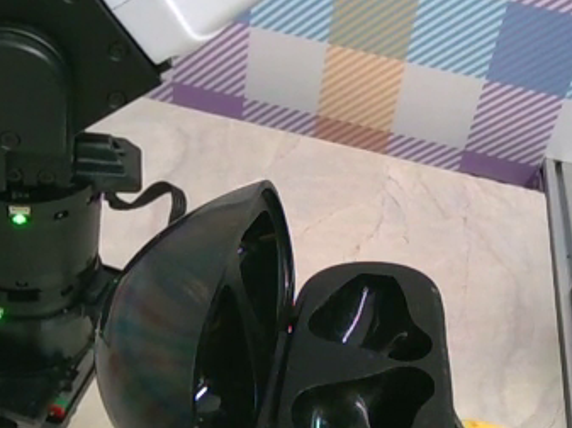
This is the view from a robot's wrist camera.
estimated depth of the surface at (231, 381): 7.5 cm
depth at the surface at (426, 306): 9.1 cm
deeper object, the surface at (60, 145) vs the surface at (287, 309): The surface at (60, 145)
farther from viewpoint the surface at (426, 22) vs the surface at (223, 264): The surface at (426, 22)
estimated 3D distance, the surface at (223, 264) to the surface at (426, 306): 3.0 cm
